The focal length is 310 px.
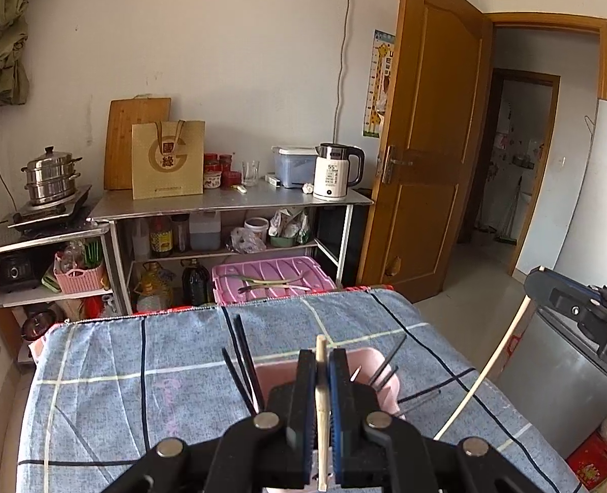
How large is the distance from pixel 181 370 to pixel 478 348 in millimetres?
1723

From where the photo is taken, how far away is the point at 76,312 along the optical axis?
48.39 inches

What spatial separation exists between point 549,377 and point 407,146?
3.832 feet

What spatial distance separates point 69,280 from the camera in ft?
3.219

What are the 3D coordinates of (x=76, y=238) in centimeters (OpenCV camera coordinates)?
(-83.0, -5.2, 92.5)

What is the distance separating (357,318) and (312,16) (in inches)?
61.59

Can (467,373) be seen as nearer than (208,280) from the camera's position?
Yes

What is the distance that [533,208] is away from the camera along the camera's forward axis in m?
2.286

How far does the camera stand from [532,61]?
1.949m

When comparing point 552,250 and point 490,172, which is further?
point 490,172

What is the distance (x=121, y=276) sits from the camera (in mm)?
1113

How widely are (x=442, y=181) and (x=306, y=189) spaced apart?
0.793 m

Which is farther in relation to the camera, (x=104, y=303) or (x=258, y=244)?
(x=258, y=244)

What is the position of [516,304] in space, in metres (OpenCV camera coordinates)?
(1.717, 0.429, 2.076)

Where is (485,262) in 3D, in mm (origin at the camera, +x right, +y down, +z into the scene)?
(1816, 125, 2761)

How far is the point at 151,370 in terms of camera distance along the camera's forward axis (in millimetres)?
423

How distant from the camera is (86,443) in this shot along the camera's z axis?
27.9cm

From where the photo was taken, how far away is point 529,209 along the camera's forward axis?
2.330m

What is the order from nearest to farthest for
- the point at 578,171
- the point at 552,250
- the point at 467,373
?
1. the point at 467,373
2. the point at 578,171
3. the point at 552,250

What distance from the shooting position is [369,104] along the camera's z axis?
168.5 cm

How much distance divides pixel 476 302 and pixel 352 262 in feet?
3.895

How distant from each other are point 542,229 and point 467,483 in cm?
302.8

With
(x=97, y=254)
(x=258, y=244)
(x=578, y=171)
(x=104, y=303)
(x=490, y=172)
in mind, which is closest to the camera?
(x=97, y=254)
